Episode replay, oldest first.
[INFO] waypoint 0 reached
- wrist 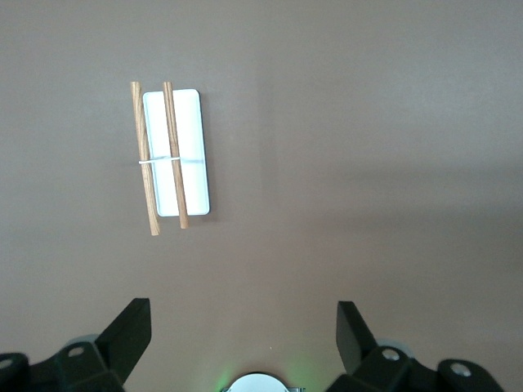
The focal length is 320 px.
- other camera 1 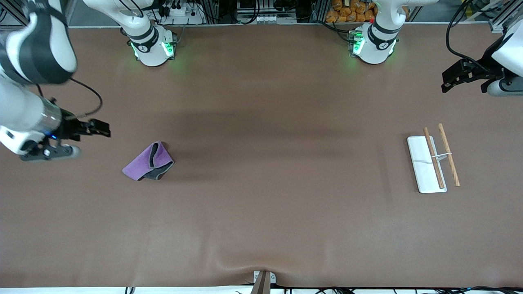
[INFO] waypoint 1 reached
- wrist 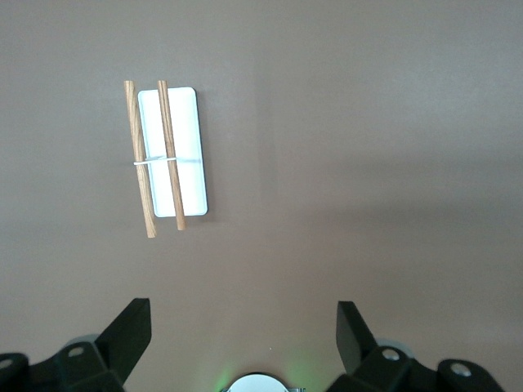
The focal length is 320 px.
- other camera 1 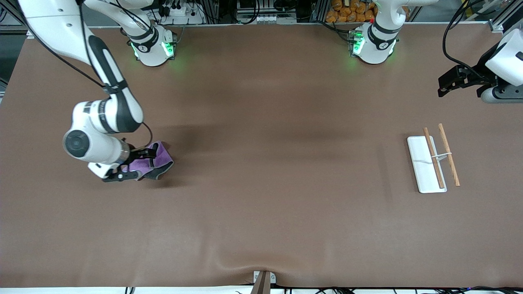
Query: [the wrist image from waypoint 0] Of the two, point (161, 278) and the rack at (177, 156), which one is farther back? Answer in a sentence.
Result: Of the two, point (161, 278) and the rack at (177, 156), the farther is point (161, 278).
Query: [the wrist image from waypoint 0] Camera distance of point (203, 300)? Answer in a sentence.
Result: The distance between the lens and point (203, 300) is 677 millimetres.
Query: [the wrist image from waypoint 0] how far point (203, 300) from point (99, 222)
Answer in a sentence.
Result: The distance separating point (203, 300) and point (99, 222) is roughly 272 millimetres.
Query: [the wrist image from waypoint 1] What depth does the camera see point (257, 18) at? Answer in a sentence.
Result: Point (257, 18) sits 544 millimetres from the camera.
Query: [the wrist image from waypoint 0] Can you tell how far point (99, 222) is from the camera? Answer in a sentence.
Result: The photo places point (99, 222) at a depth of 650 millimetres.
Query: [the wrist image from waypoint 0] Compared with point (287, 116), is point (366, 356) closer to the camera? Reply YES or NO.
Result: YES
